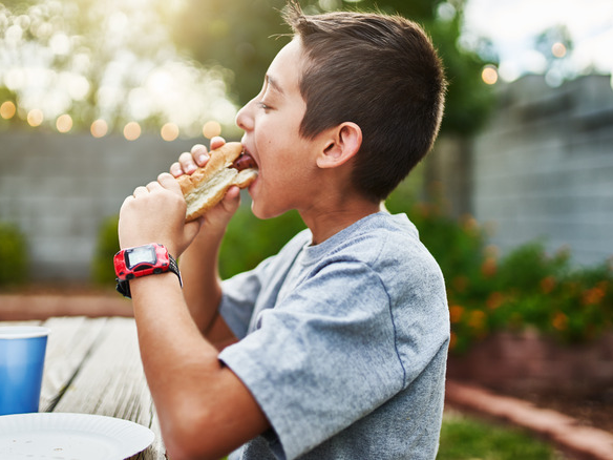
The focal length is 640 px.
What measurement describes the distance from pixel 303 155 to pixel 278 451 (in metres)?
0.69

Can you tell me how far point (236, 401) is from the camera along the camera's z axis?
3.65ft

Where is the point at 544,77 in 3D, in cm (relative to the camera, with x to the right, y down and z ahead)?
(286, -184, 781)

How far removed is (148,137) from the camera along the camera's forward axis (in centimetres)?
844

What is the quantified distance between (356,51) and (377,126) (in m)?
0.18

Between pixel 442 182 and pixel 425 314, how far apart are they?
330 inches

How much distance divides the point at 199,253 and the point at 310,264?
0.47m

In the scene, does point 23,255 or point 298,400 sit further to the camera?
point 23,255

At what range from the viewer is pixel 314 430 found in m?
1.14

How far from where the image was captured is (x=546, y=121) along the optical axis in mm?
7159

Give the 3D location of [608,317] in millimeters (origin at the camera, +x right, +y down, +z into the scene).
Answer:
(2078, 604, 4482)

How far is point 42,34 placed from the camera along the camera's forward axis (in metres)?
7.66

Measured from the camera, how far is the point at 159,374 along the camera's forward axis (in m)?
1.16

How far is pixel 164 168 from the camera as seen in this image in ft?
27.8

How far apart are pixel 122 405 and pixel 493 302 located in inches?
143

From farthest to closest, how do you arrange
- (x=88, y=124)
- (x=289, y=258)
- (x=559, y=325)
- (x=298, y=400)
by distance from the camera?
(x=88, y=124), (x=559, y=325), (x=289, y=258), (x=298, y=400)

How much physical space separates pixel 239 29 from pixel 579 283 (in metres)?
5.29

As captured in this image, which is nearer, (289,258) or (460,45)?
(289,258)

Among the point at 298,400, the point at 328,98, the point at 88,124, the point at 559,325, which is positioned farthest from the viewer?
the point at 88,124

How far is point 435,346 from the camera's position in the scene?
52.5 inches

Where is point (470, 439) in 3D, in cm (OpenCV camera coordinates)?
(91, 116, 358)

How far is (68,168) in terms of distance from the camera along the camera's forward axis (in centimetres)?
826

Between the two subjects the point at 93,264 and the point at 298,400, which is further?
the point at 93,264
